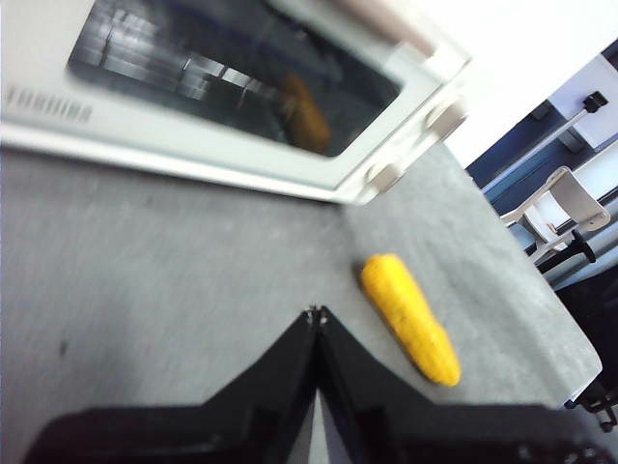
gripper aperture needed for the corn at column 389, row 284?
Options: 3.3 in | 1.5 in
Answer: 1.5 in
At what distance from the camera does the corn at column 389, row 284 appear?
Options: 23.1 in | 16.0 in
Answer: 16.0 in
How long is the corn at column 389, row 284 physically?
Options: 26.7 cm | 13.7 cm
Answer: 13.7 cm
